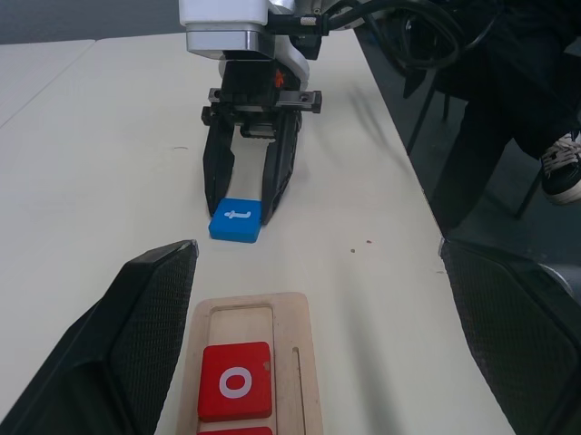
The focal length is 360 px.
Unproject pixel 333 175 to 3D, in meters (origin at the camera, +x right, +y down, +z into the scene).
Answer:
(0.033, -0.035, 0.278)

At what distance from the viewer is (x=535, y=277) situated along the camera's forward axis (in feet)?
0.229

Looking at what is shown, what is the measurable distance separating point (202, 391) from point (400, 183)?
194mm

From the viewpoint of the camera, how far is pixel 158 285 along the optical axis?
0.075 meters

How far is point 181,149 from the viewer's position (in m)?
0.316

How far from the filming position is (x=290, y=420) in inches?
6.07

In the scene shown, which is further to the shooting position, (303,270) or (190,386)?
(303,270)

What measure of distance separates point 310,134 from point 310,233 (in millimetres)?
123

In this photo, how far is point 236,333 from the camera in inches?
7.33

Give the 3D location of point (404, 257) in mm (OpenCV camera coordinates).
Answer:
(70, 23, 219)

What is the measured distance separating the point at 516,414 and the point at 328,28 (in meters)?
0.201

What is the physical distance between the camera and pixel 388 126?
0.329m

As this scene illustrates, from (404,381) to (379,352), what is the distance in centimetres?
1.7

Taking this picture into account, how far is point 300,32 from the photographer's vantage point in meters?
0.197

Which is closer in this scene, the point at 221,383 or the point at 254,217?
the point at 221,383

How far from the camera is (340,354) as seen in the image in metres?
0.177

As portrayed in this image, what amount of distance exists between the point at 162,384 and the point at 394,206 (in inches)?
8.19

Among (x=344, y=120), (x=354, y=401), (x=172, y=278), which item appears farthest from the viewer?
(x=344, y=120)

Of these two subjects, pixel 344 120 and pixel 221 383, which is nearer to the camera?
pixel 221 383

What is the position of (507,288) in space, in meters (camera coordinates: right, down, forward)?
(0.045, 0.014, 0.072)

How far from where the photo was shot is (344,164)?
28.8 cm

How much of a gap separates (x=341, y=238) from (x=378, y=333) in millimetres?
68

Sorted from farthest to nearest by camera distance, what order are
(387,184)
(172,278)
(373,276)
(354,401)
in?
1. (387,184)
2. (373,276)
3. (354,401)
4. (172,278)
